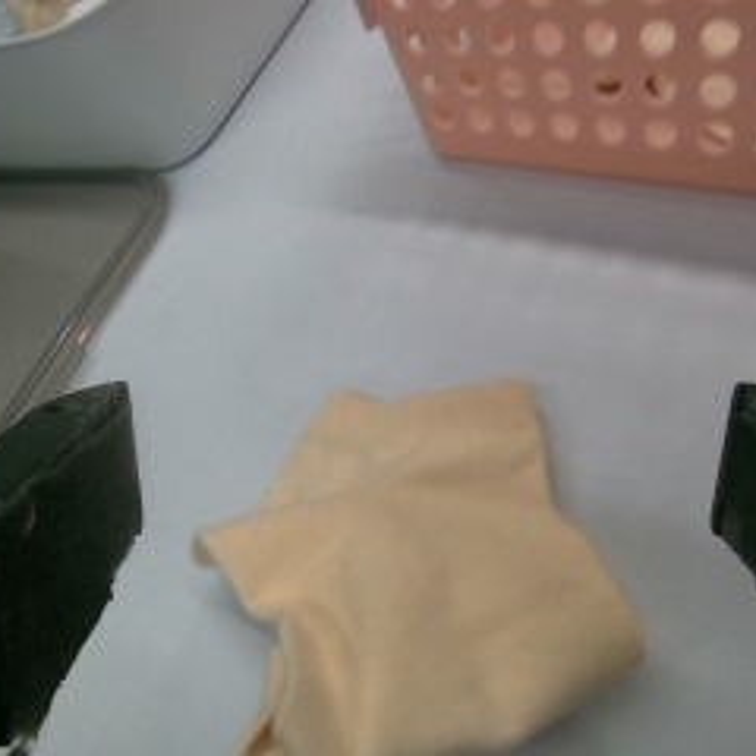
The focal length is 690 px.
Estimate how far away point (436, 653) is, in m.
0.153
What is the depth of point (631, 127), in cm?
20.2
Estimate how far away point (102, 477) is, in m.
0.082
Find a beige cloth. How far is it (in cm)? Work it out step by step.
Position in the image: (423, 581)
Edge pixels: (249, 612), (577, 533)
Span in the image = √((577 − 249)² + (612 − 533)²) = 337 px
Actual span ≈ 8.4 cm
Depth = focal length × actual span ÷ span in the image = 690 × 8.4 ÷ 337 = 17.2 cm
